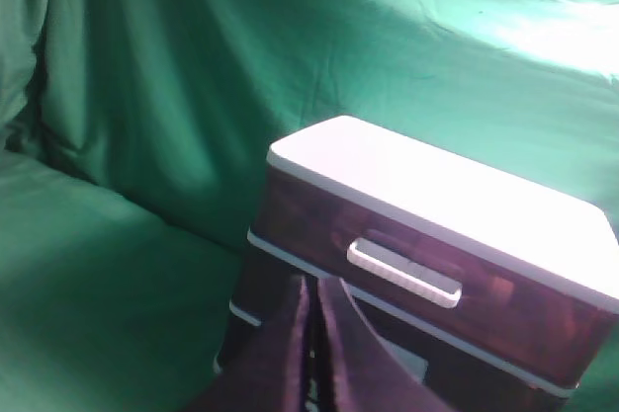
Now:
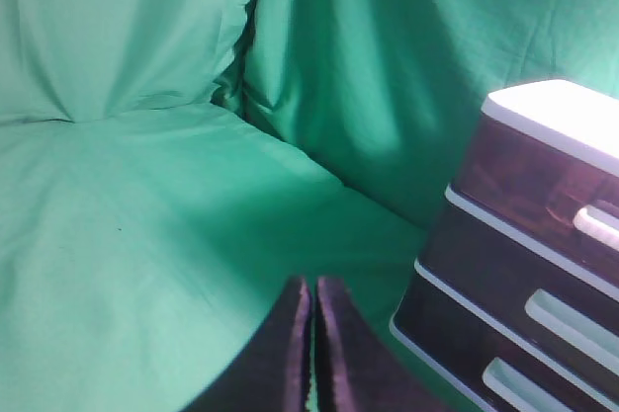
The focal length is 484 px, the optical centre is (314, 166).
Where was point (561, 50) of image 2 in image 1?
[341, 90]
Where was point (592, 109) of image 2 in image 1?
[364, 146]
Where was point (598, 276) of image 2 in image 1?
[374, 296]
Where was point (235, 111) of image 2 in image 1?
[37, 156]
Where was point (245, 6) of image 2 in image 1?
[32, 47]
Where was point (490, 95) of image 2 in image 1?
[275, 145]
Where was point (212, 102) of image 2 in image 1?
[7, 148]
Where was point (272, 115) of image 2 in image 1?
[79, 158]
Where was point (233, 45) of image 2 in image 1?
[24, 89]
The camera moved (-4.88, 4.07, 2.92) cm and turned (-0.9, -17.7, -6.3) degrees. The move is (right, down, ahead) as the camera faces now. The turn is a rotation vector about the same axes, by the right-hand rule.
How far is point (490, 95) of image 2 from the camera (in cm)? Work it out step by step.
Same point in image 1: (275, 145)
Lens distortion: small
With the camera's turn undone = (275, 145) rotated by (0.9, 17.7, 6.3) degrees = (429, 141)
Parallax in x = 429 - 490 = -61 px
Pixels from centre = 429 - 314 = 115 px
Depth = (focal length · move right - pixels from centre · move ahead) / parallax = (484 · (-4.88) - 115 · 2.92) / (-61) = (-2361.92 - 335.8) / (-61) = -2697.72 / (-61) = 44.2 cm
